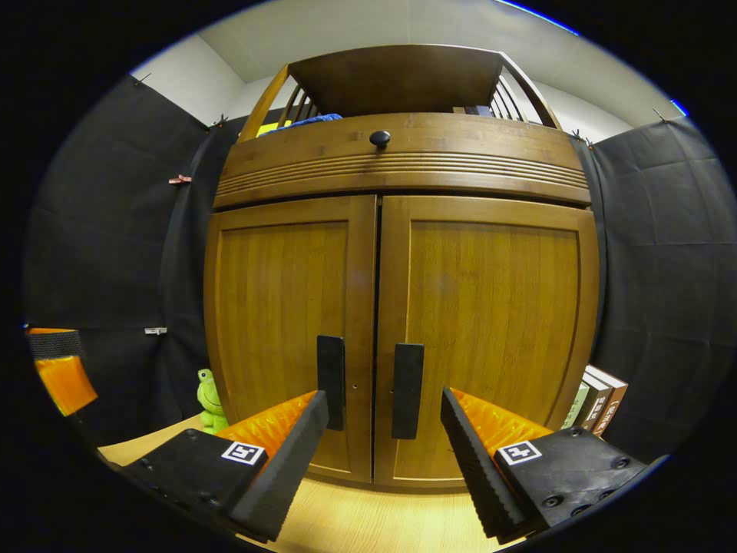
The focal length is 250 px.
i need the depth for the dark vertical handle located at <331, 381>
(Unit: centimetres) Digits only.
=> 25.4
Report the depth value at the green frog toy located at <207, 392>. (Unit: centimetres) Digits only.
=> 42.4
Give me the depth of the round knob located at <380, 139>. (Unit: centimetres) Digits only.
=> 26.9
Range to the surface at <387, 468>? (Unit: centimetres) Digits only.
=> 27.7
